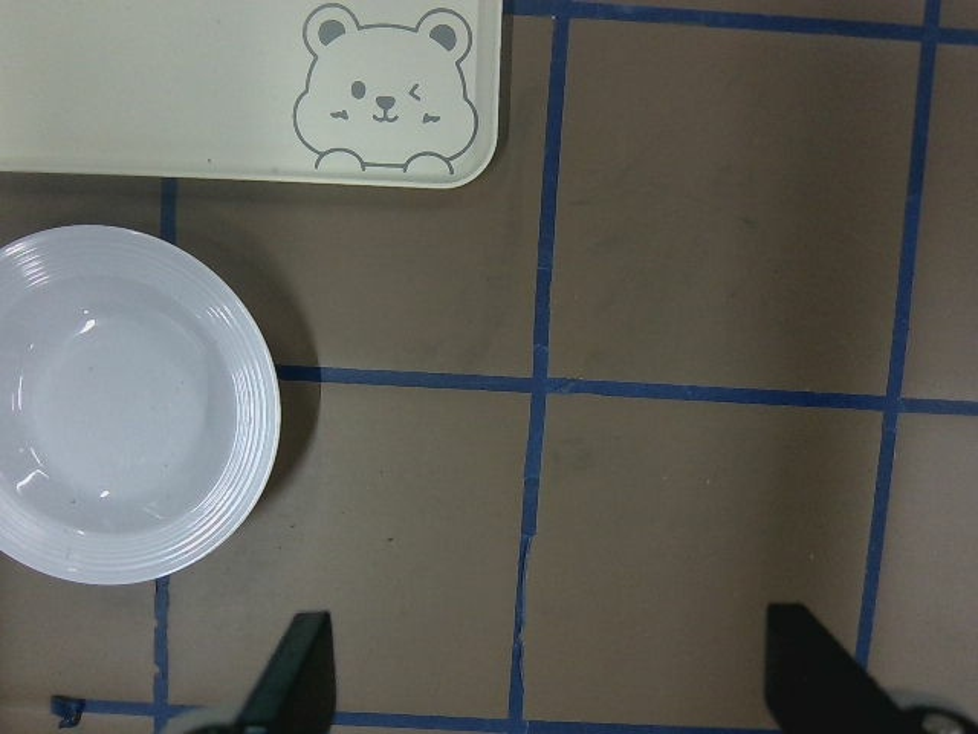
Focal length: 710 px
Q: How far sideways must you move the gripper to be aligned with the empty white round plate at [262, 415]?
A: left: 158 mm
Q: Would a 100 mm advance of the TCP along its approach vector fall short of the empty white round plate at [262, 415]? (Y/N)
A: Y
